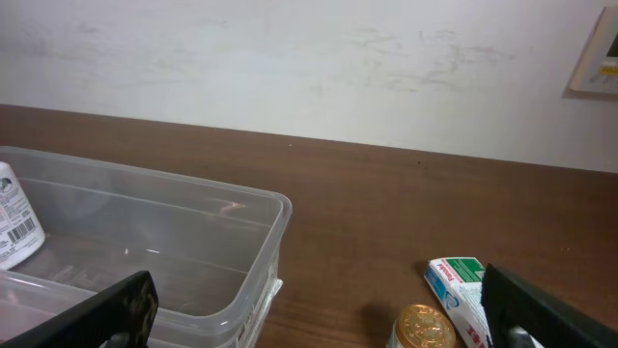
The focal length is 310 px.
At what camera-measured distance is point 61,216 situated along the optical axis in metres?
0.338

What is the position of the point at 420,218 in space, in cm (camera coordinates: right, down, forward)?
(15.5, 6.2, 42.3)

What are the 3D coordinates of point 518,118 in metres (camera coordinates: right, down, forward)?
(0.388, -0.100, 0.569)

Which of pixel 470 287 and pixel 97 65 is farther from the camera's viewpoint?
pixel 97 65

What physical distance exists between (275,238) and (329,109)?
42.4cm

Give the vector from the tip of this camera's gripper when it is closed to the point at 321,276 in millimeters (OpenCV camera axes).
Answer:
(16, 73, 229)

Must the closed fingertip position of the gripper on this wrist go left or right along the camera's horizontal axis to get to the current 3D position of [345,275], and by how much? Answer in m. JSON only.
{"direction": "right", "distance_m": 0.041}

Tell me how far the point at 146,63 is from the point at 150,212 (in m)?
0.431

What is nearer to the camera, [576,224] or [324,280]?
[324,280]

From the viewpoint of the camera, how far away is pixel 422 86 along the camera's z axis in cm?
56.5

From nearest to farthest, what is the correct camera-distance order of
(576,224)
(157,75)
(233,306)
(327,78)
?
(233,306)
(576,224)
(327,78)
(157,75)

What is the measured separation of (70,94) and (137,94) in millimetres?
162

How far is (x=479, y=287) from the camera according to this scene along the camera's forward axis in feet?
0.287

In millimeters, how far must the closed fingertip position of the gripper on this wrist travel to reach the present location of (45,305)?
185

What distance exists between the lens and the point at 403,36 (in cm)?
53.0

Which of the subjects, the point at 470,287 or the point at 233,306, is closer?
the point at 233,306

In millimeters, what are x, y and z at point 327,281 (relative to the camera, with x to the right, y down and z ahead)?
(22, 111, 318)

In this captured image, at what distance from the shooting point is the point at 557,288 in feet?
1.084

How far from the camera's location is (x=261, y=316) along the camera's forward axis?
24.9 centimetres

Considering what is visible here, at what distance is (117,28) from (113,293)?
67.9 cm

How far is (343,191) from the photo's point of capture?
18.58 inches

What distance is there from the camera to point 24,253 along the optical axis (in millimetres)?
314

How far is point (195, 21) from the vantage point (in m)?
0.567

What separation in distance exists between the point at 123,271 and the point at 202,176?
0.197 m

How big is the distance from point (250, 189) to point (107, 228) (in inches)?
7.20

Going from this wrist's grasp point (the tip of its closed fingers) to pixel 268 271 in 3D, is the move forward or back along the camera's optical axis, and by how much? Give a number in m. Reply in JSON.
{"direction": "forward", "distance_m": 0.126}

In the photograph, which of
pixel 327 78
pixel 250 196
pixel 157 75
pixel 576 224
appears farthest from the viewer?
pixel 157 75
